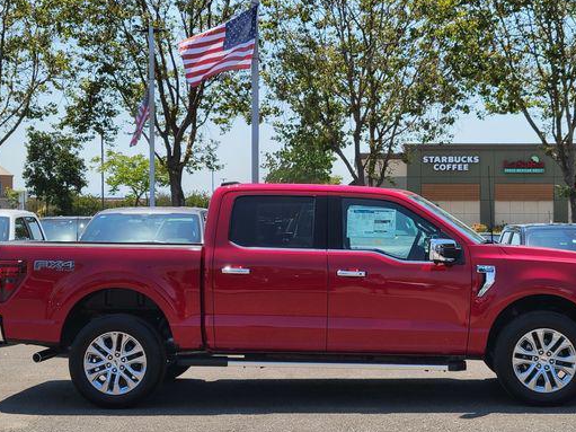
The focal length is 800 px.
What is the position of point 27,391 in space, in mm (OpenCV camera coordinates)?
(-2559, 1729, 7909)

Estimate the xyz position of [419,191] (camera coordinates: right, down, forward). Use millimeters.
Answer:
(9316, -1751, 56160)

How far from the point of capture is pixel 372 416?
671 cm

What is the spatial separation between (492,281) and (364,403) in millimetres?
1613

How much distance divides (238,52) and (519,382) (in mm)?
11211

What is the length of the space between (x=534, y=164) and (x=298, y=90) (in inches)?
1380

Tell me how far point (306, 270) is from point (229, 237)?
0.77 meters

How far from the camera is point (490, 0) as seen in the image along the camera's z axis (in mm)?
24332

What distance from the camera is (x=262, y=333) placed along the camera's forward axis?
23.0 ft

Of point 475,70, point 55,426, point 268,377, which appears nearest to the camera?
point 55,426

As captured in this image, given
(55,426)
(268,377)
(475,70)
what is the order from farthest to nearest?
(475,70) → (268,377) → (55,426)

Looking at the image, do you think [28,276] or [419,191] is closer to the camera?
[28,276]

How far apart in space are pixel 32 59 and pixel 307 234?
2352cm

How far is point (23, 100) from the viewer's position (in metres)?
28.5

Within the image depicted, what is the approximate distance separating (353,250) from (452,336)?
1140 millimetres

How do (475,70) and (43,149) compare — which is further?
(43,149)

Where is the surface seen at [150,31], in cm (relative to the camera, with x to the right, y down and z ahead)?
(-421, -567, 2462)

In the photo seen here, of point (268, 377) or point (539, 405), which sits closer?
point (539, 405)

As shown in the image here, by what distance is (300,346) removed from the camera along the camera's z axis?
701 cm

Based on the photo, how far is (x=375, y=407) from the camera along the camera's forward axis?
707 centimetres

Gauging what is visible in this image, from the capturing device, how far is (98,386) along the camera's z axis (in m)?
7.08

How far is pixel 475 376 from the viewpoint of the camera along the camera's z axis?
866 cm

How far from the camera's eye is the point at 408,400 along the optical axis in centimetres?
737
